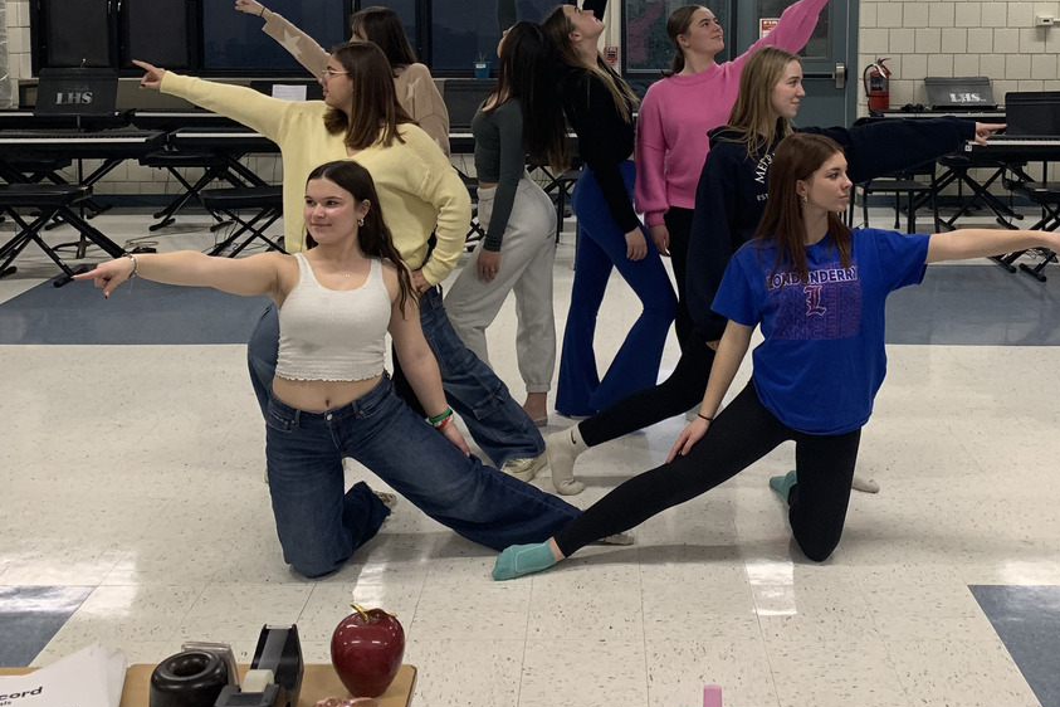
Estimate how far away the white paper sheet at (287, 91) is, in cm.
860.9
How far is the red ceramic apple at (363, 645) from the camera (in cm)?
195.6
